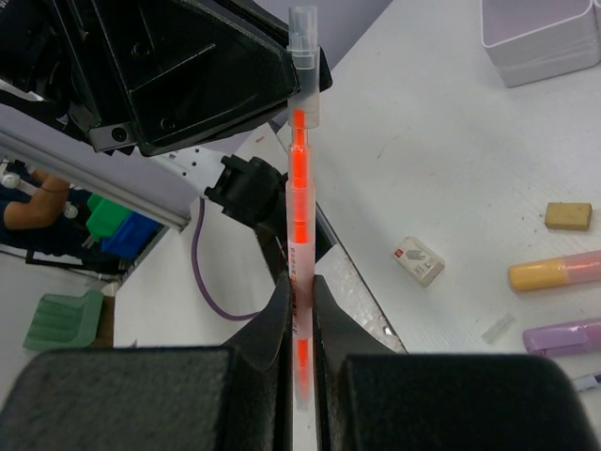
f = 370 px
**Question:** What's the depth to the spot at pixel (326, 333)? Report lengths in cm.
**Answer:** 8.6 centimeters.

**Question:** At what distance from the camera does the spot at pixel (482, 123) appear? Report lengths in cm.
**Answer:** 43.3 centimeters.

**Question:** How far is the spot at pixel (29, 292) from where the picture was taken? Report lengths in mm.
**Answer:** 2399 millimeters.

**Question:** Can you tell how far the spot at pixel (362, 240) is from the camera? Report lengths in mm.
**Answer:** 486 millimeters.

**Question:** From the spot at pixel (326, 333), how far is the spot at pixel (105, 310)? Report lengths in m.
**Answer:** 2.755 meters.

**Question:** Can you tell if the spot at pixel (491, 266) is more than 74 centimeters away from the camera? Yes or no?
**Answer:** No.

